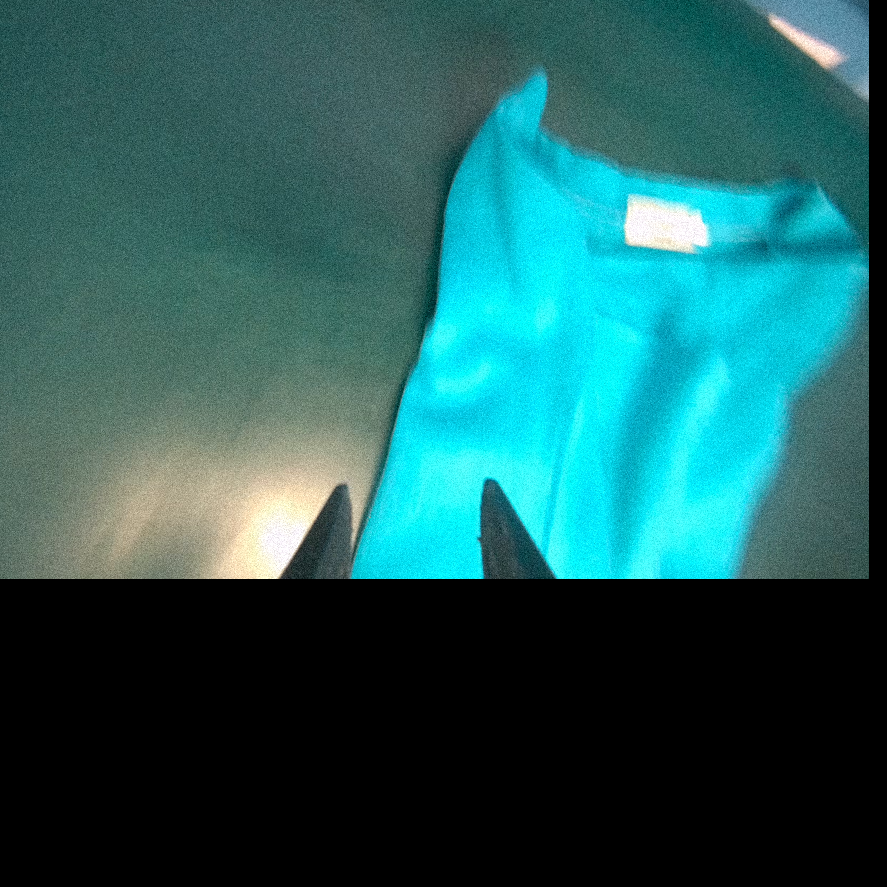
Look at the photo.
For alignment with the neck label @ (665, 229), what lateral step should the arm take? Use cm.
13.1 to the right
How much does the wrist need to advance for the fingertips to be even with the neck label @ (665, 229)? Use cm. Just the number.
11.4
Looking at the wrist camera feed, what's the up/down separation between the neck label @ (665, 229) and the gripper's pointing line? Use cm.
2.1 up
